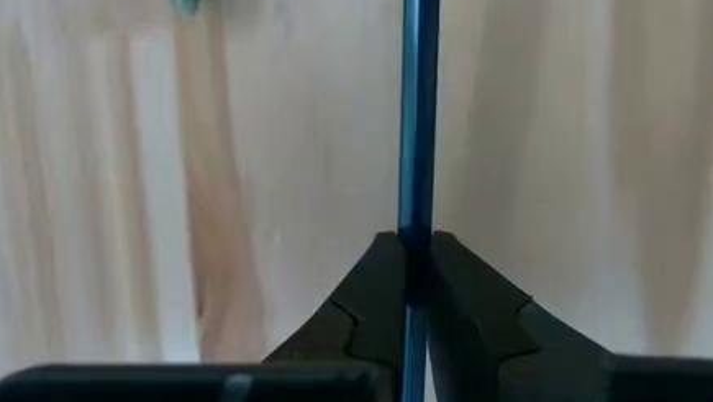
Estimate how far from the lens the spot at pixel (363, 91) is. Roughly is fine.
11 centimeters
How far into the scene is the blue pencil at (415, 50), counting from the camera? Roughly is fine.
10 centimeters
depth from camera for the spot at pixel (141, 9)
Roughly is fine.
11 centimeters
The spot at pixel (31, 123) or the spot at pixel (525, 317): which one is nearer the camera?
the spot at pixel (525, 317)
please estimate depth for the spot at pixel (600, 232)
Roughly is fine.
11 centimeters
